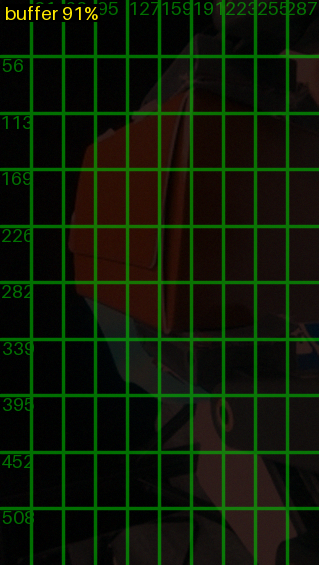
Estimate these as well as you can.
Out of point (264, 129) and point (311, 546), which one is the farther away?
Point (264, 129)
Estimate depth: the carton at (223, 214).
Around 0.3 ft
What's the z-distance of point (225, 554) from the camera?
Around 4.6 ft
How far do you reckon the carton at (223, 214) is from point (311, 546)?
Around 0.2 ft
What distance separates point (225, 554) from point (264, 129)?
Around 5.6 ft
